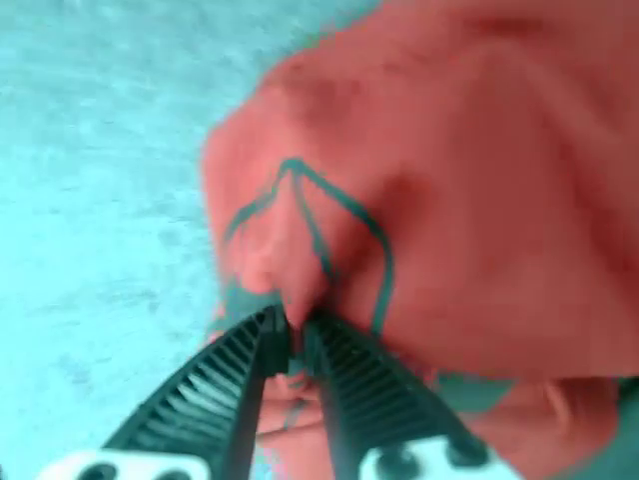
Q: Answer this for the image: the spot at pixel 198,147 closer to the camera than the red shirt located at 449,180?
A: nope
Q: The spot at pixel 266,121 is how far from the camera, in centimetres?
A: ~13.9 cm
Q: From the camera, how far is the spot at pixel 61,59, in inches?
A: ~8.9 in
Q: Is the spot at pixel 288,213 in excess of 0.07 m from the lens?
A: yep
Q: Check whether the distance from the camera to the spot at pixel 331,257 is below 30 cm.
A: yep
